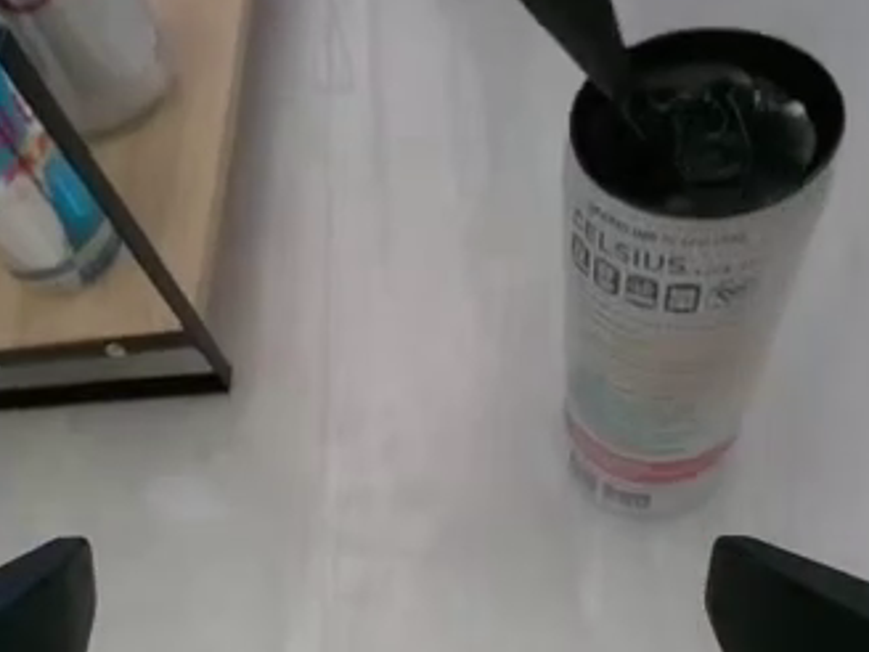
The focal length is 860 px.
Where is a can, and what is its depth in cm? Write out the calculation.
Position in the image: (676, 282)
Edge pixels: (565, 239), (785, 297)
Apparent span = √((785 − 565)² + (297 − 239)²) = 228 px
True span ≈ 5.5 cm
Distance = focal length × true span / apparent span = 860 × 5.5 / 228 = 20.7 cm
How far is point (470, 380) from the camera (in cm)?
35.2
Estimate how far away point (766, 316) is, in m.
0.216
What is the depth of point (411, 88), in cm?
44.1
